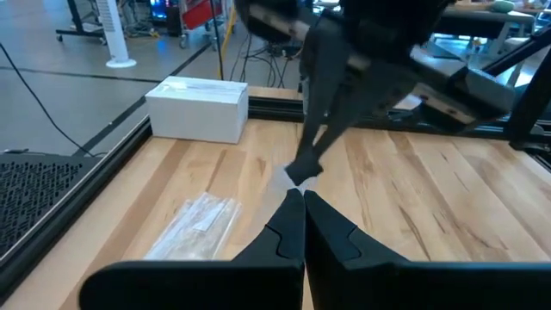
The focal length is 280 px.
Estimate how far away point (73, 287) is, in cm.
27.3
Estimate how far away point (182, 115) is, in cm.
47.9
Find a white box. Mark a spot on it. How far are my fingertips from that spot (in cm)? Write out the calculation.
Where the fingertips would meet: at (303, 206), depth ≈ 11.0 cm
White box: at (198, 106), depth ≈ 46.7 cm
Forward = object depth - fingertip depth = 46.7 - 11.0 = 35.7 cm
Right of the fingertips ≈ -14.3 cm
Down from the fingertips ≈ -10.5 cm
Distance = √(forward² + right² + down²) = √(35.7² + (-14.3)² + (-10.5)²) = 39.9 cm
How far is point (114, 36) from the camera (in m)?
2.85
